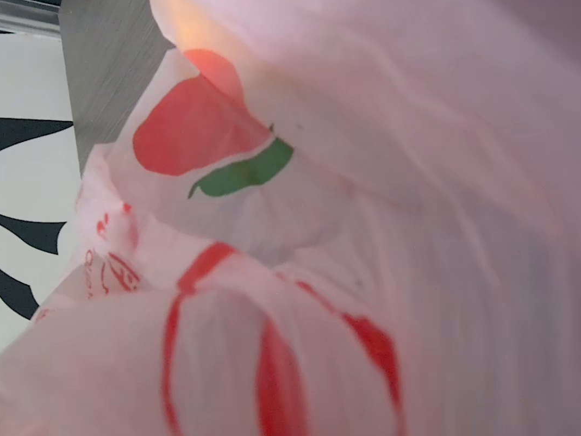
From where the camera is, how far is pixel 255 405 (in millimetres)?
78

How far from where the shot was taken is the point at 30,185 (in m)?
0.445

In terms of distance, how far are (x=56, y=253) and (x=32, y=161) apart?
125 mm

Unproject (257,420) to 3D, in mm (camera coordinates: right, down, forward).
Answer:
(-8, 39, 78)

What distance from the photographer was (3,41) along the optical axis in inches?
17.63

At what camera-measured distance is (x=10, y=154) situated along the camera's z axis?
1.424 feet

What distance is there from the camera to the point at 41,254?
443mm

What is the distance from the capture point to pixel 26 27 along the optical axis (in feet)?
1.521

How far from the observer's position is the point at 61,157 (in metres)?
0.479

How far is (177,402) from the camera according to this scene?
0.071 m

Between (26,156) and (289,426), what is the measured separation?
20.97 inches

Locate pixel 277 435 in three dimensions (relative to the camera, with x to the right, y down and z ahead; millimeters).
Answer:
(-3, 39, 74)

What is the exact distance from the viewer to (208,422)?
0.235 feet

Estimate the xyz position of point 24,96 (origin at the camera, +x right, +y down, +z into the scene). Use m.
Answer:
(-0.381, -0.163, 0.456)
